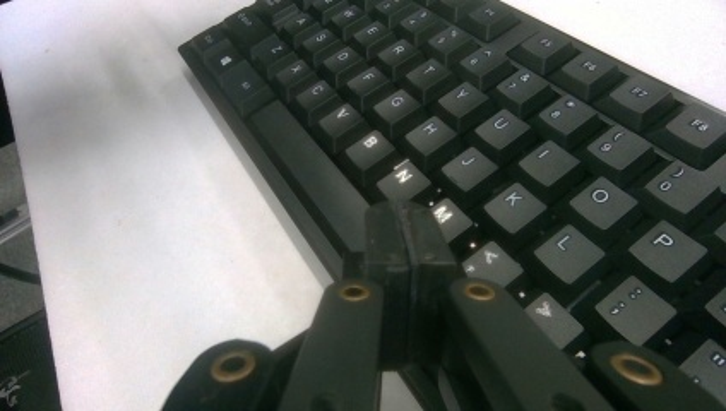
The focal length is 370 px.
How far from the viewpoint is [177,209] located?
0.513ft

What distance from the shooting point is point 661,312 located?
0.087 m

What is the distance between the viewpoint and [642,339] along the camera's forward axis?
0.085m

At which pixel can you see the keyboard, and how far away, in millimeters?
(548, 103), 129 millimeters

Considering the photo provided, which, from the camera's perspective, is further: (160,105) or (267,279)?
(160,105)

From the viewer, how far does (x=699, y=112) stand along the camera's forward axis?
0.113 m

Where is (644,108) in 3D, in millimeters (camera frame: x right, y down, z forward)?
(89, -31, 116)

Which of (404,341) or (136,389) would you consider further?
(136,389)

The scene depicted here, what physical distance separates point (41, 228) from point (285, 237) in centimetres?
11.5

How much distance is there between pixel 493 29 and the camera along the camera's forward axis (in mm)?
151

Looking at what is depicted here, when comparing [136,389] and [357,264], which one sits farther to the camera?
[136,389]

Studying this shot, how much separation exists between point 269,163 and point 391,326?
3.50 inches

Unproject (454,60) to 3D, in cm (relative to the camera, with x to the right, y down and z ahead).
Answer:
(3.7, -5.8, 14.7)

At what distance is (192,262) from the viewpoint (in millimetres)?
142

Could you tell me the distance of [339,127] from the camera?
137mm

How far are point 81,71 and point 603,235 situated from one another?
28.1 cm

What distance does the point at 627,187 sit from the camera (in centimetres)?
10.7

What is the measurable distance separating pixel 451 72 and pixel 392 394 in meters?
0.113
